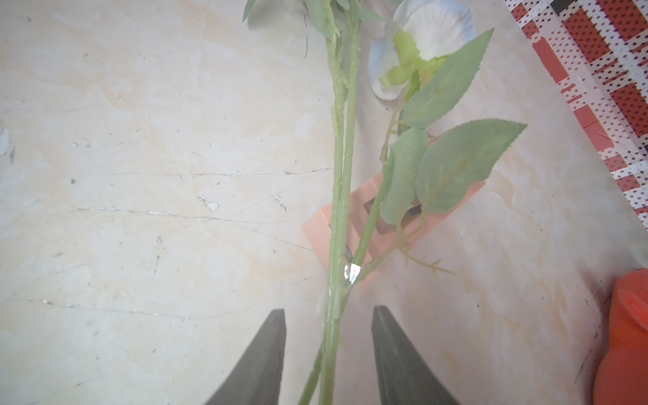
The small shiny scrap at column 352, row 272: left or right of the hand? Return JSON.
{"estimate": "right"}
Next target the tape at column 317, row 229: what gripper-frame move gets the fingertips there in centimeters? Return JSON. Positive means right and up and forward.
{"right_cm": -0.7, "up_cm": 0.3, "forward_cm": 6.5}
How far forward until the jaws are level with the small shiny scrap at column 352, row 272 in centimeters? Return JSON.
{"estimate_cm": 2.9}
